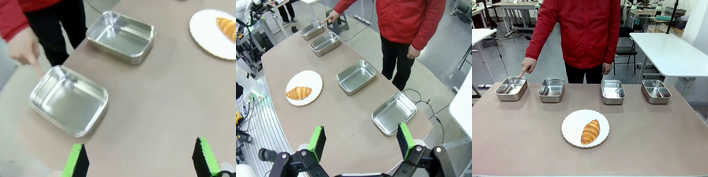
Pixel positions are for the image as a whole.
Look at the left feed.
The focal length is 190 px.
dist the container at pixel (69, 100) to point (80, 8) (centimetres)? Tell me briefly.
It comes to 74.9 centimeters.
Less than 34 centimeters between the lens and the container at pixel (69, 100)? Reply YES or NO.
NO
If I'm looking through this camera, how far away is point (156, 87) (centimetres)? Tell me briefly.
Roughly 49.5 centimeters from the viewpoint.
How far back is point (2, 136) relative to point (132, 4), as seen by the camera (centimetres)? Tell me briefly.
Roughly 76.7 centimeters.
Estimate depth: point (229, 4). Measure in centimetres. Tell me briefly.
Roughly 63.3 centimeters.
please estimate depth for point (80, 8)
Measure in centimetres. Tell me briefly.
Around 104.4 centimeters.
Guess how far point (97, 48) is from the lens. Measure in centimetres. Tell me briefly.
It's about 55.5 centimeters away.
